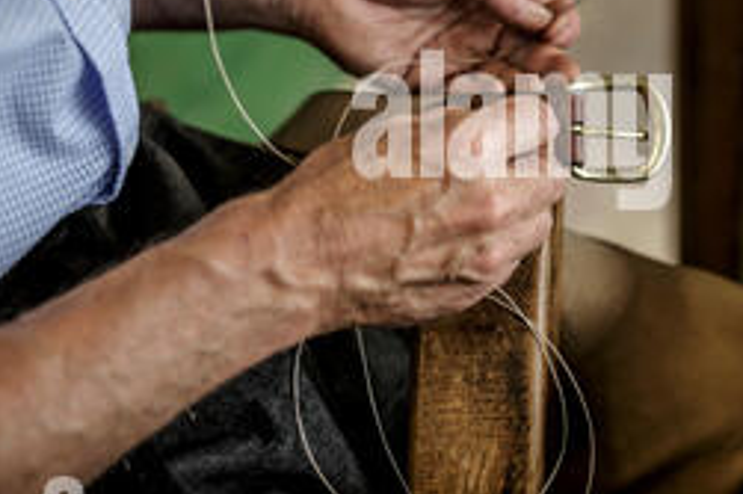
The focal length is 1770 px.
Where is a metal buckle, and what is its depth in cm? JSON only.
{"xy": [608, 131], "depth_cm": 88.3}
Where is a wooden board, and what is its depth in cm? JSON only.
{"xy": [486, 418], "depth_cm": 84.6}
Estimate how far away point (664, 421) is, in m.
0.959
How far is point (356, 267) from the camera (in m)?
0.794
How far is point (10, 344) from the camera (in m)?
0.740
